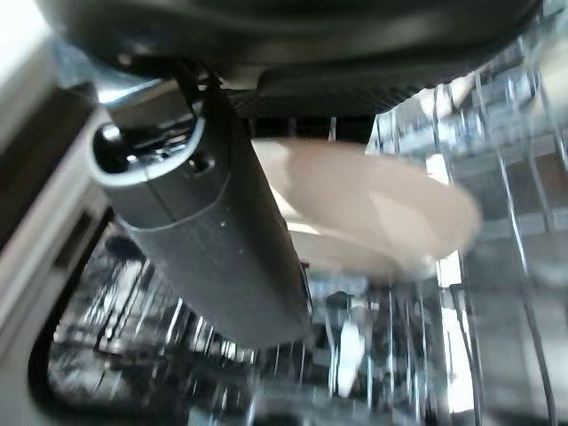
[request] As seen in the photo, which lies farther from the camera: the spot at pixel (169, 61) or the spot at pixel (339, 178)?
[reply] spot at pixel (339, 178)
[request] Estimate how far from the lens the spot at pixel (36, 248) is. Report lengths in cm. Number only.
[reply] 11.2
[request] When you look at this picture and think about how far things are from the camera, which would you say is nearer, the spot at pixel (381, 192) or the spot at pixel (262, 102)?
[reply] spot at pixel (262, 102)
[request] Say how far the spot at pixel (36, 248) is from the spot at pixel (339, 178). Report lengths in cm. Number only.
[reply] 12.7
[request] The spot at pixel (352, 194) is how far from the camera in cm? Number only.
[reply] 10.4
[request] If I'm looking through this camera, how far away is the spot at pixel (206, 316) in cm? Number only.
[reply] 7.6
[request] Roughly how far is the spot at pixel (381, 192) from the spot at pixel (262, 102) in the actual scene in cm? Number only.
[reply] 6.0
